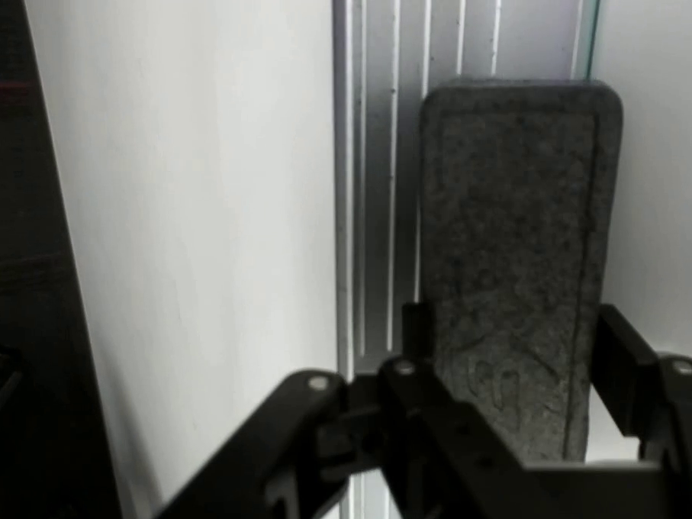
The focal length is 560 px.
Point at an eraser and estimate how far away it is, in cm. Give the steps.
Pixel: (514, 228)
Endpoints: (419, 268), (603, 272)
Size in the image = √((603 - 419)² + (272 - 268)²) = 184 px
Physical size ≈ 4.7 cm
Distance from the camera = focal length × physical size / size in the image = 560 × 4.7 / 184 = 14.3 cm
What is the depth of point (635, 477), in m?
0.094
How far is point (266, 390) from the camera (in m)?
0.416
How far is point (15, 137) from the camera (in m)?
0.933
